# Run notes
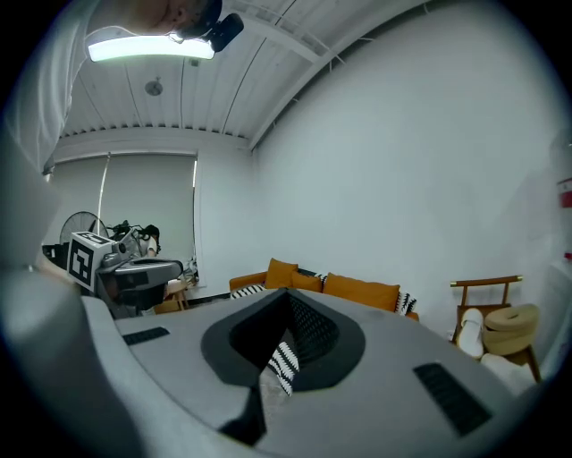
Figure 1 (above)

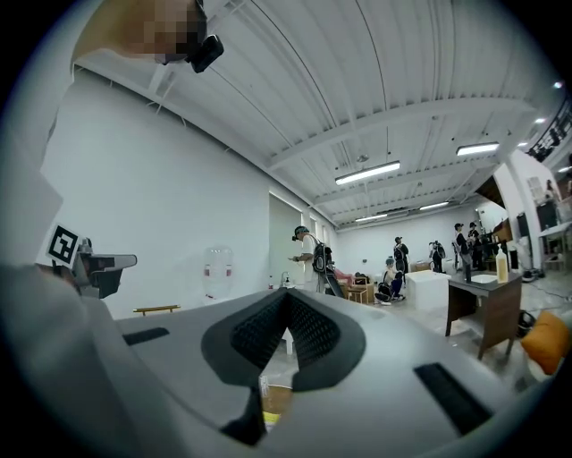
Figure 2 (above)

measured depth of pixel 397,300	9 feet
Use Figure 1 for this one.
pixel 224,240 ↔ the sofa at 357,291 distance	7 feet
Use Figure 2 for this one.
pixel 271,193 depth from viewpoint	9 feet
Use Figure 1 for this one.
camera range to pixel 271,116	6 feet
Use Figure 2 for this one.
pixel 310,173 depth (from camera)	9 feet
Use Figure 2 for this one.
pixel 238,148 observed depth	6 feet
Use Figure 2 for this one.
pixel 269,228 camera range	8 feet
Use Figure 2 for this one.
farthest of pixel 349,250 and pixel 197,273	Pixel 349,250
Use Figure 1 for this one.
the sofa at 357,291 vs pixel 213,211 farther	Pixel 213,211
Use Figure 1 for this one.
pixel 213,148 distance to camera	7 feet
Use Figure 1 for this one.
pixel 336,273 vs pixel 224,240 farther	Pixel 224,240
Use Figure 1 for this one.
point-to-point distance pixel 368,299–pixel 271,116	8 feet
